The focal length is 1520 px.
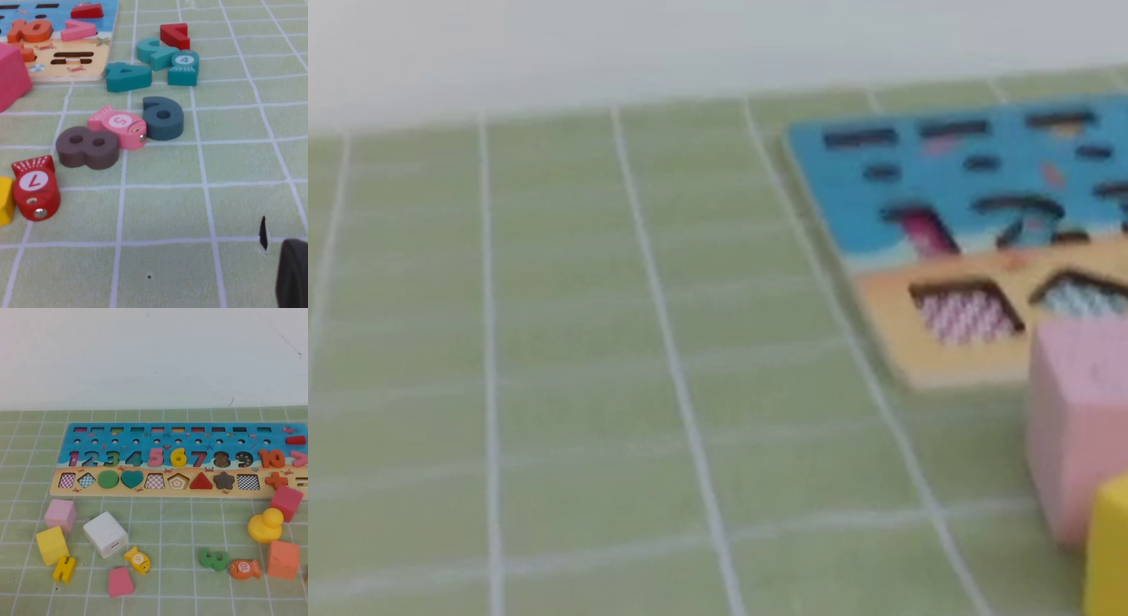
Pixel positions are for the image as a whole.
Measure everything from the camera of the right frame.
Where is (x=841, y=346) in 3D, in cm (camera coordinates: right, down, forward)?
(3.4, 1.1, 41.7)

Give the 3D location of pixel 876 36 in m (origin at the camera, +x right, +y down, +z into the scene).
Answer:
(0.062, -0.106, 0.592)

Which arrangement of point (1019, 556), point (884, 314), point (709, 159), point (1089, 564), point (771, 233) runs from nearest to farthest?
point (1089, 564) → point (1019, 556) → point (884, 314) → point (771, 233) → point (709, 159)

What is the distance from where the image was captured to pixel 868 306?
428 mm

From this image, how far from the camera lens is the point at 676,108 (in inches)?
23.23

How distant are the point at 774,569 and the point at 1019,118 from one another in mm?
276

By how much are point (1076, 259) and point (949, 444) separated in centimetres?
10.3

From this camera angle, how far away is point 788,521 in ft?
1.131

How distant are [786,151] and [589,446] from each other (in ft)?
0.664

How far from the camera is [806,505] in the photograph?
1.149 feet

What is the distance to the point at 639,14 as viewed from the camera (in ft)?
1.885

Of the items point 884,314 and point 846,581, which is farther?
point 884,314

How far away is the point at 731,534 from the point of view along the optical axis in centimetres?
34.1

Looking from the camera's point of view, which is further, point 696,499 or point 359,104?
point 359,104

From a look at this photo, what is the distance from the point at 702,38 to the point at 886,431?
25.0 centimetres

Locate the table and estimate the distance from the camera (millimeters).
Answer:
[449, 521], 352 millimeters

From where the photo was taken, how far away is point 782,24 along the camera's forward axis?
584 mm

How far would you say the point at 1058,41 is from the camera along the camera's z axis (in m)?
0.605
